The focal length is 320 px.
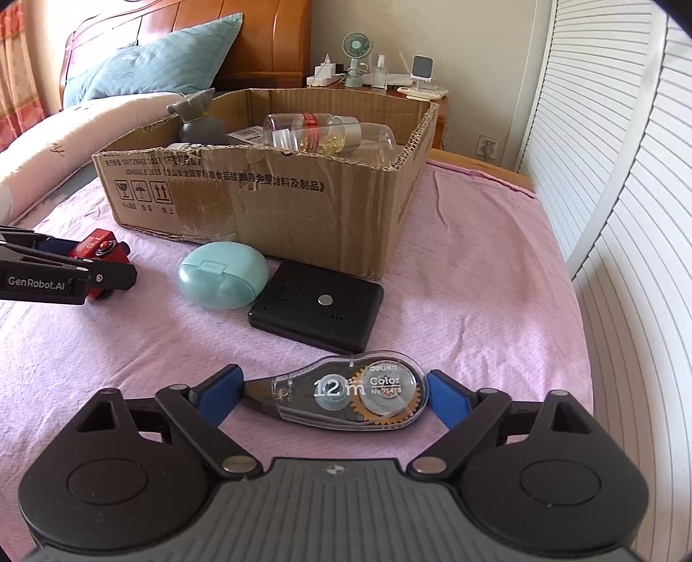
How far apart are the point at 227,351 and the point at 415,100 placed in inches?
12.87

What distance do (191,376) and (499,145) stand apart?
4.372 feet

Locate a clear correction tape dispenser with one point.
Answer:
(346, 395)

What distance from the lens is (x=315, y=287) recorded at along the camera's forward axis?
0.619 feet

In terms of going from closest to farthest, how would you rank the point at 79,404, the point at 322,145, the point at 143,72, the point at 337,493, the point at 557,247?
the point at 337,493 → the point at 79,404 → the point at 322,145 → the point at 557,247 → the point at 143,72

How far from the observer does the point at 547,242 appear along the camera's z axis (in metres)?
0.25

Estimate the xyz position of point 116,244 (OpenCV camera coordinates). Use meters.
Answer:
(-0.156, -0.038, 0.190)

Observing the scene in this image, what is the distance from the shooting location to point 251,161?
0.527 ft

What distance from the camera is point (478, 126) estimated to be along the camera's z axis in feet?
3.41

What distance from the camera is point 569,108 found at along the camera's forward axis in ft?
1.88

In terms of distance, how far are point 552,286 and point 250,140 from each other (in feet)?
1.07

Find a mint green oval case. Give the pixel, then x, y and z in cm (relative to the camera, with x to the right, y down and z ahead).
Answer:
[222,280], at (-6.4, -0.9, 17.6)

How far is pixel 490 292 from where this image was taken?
0.658ft

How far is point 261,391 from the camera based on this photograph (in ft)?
0.46

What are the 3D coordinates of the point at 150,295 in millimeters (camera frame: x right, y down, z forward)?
(-125, -1, 193)

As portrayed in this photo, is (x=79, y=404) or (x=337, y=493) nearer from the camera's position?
(x=337, y=493)

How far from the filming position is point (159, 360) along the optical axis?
0.16 m

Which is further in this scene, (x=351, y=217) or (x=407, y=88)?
(x=407, y=88)

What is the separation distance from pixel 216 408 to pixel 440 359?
0.382 ft
